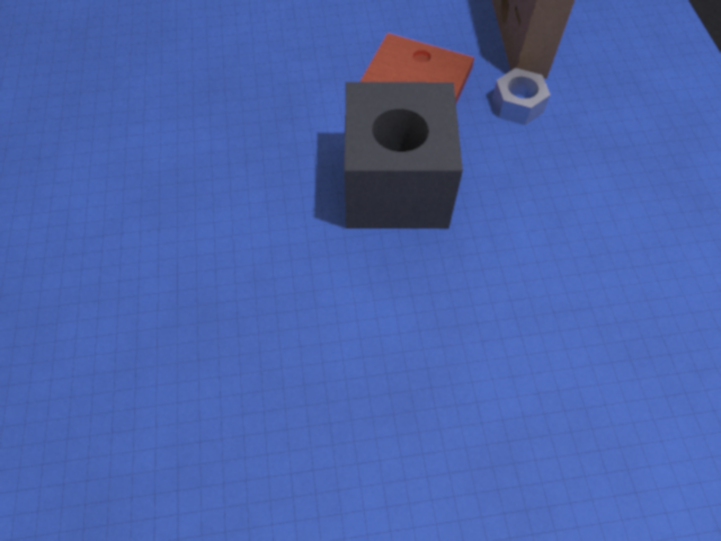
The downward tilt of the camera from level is 61 deg.
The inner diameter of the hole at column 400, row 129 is 3 centimetres.
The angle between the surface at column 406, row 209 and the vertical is 0 deg.
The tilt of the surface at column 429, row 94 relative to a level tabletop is 0 deg.
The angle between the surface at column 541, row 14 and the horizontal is 90 deg.
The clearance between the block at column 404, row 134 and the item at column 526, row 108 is 5 centimetres.
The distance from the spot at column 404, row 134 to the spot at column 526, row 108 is 10 centimetres.
